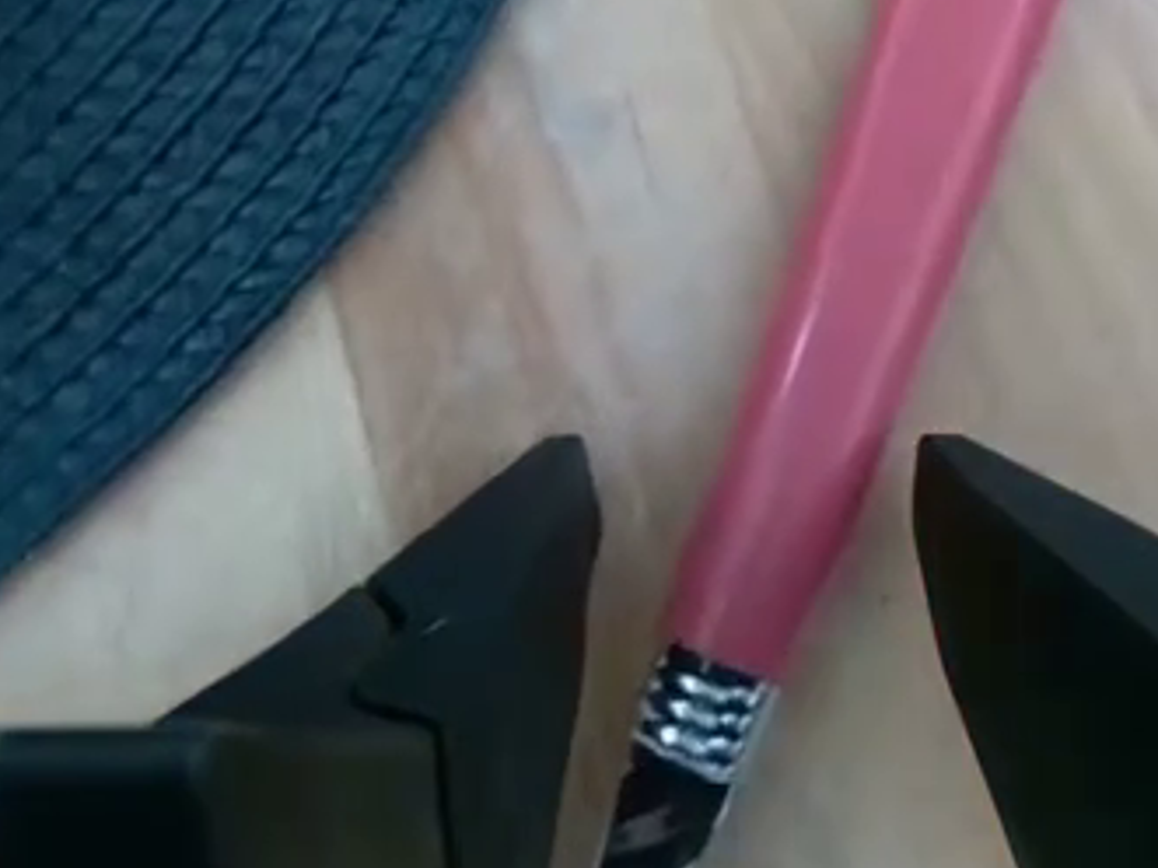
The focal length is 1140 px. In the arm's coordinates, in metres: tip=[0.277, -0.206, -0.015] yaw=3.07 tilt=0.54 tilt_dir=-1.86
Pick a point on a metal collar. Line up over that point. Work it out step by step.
Metal collar: at (697, 708)
Going straight down, the gripper lands at: (739, 474)
Offset right in the image ≈ -0.006 m
Offset up in the image ≈ -0.019 m
Image right, in the arm's axes = (cos(yaw), sin(yaw)) = (cos(3.07), sin(3.07)) = (-0.997, 0.072)
Image up, in the arm's axes = (-sin(yaw), cos(yaw)) = (-0.072, -0.997)
Move = offset right × image right + offset up × image up = -0.006 × (-0.997, 0.072) + (-0.019) × (-0.072, -0.997) = (0.007, 0.019) m
Goal = tip + move = (0.277, -0.206) + (0.007, 0.019) = (0.284, -0.187) m
Distance to move = √(0.007² + 0.019²) = 0.02025 m
Lined up already (within 0.02 m)? 0.02025 ≥ 0.02, so no
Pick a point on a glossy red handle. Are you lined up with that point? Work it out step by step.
Glossy red handle: at (886, 267)
Going straight down, the gripper lands at: (739, 474)
Offset right in the image ≈ 0.011 m
Offset up in the image ≈ 0.017 m
Image right, in the arm's axes = (cos(yaw), sin(yaw)) = (cos(3.07), sin(3.07)) = (-0.997, 0.072)
Image up, in the arm's axes = (-sin(yaw), cos(yaw)) = (-0.072, -0.997)
Move = offset right × image right + offset up × image up = 0.011 × (-0.997, 0.072) + 0.017 × (-0.072, -0.997) = (-0.012, -0.016) m
Goal = tip + move = (0.277, -0.206) + (-0.012, -0.016) = (0.265, -0.222) m
Distance to move = √((-0.012)² + (-0.016)²) = 0.02000 m
Lined up (within 0.02 m)? 0.02000 ≥ 0.02, so no
